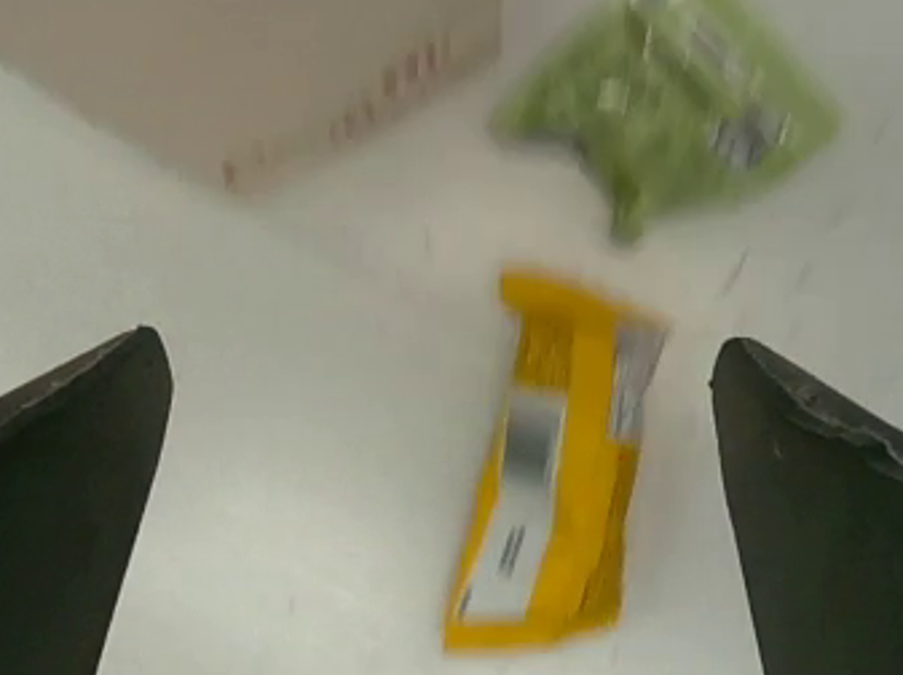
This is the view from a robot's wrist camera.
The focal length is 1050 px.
1. lateral delta fingertips to the yellow packet @ [545, 547]
In millimetres, please. Use signs: + is right.
26
2. Would a 270 millimetres advance of the TCP along its approach vector fall short of the green packet @ [676, 92]?
No
3. How far forward until the jaws are level with the yellow packet @ [545, 547], in millimetres?
60
4. Operator question: is the green packet @ [676, 92] to the gripper's left in this view?
No
